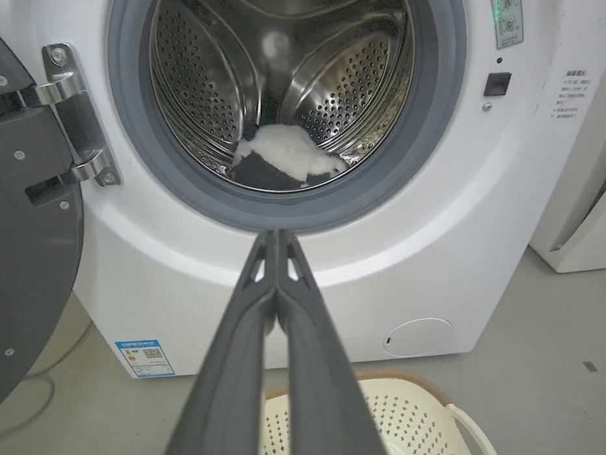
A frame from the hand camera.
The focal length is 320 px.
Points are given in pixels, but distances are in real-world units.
Next, the distance between pixel (363, 183) and pixel (540, 304).
Answer:
They're about 0.569 m apart.
Given pixel (559, 114) and pixel (599, 439), return the one farther from the camera.
Answer:
Pixel (599, 439), by depth.
Pixel (483, 189) nearer to the lens than pixel (445, 371)? Yes or no?
Answer:
yes
What distance separates pixel (363, 183) from the camera?
Answer:
Maybe 0.406 m.
Please tell me the depth of pixel (540, 304) as seen from the camera.
Answer:
0.703 m or so.
Can you tell if pixel (443, 325) is more than 0.3 m away from the camera? Yes or no?
Answer:
yes
